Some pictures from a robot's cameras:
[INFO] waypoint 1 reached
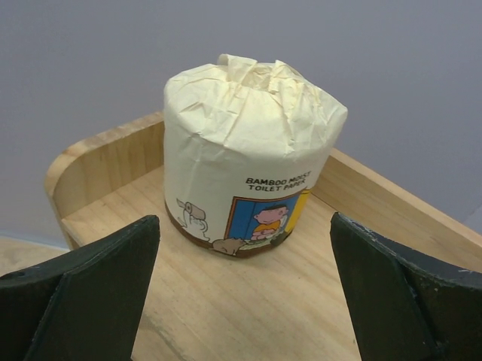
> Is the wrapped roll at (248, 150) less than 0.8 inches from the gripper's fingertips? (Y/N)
N.
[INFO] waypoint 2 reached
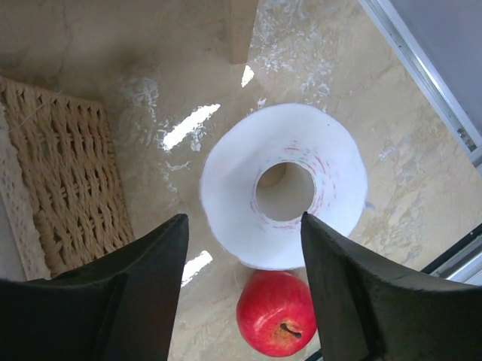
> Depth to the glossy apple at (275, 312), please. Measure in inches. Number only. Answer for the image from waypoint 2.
10.1
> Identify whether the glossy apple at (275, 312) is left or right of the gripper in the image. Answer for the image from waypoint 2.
right
